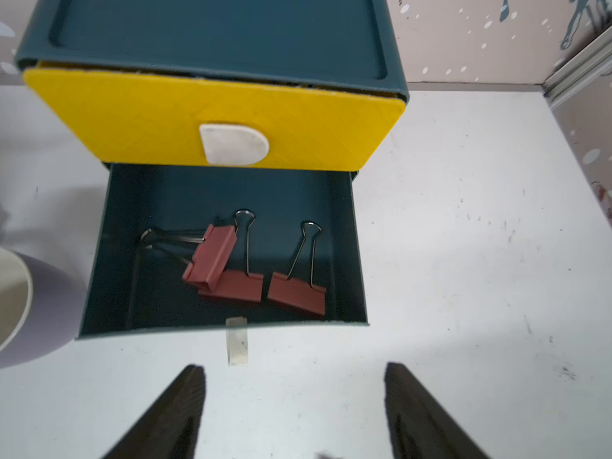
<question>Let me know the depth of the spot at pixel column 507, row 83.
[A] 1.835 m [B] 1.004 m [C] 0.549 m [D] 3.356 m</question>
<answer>C</answer>
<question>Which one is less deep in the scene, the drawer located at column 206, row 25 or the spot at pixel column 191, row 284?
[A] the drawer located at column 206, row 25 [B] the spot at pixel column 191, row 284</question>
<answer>A</answer>
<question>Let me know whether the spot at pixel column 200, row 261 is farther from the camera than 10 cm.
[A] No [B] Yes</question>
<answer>B</answer>
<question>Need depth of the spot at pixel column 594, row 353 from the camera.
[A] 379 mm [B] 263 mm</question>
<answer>A</answer>
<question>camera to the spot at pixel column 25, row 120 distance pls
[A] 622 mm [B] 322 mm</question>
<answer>B</answer>
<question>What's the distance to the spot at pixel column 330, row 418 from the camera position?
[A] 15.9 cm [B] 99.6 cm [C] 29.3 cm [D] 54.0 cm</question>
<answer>C</answer>
